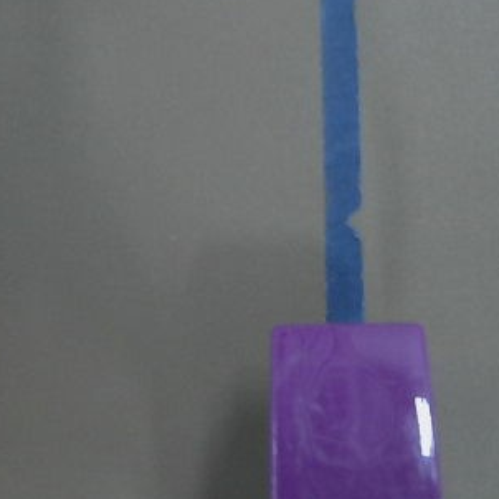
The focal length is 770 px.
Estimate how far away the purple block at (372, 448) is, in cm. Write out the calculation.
True size ≈ 3.1 cm
Edge pixels: (273, 448), (435, 448)
Size in the image = 435 - 273 = 162 px
Depth = focal length * true size / size in the image = 770 * 3.1 / 162 = 14.7 cm
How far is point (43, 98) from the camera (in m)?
0.209
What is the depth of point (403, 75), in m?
0.213
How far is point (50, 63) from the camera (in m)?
0.210
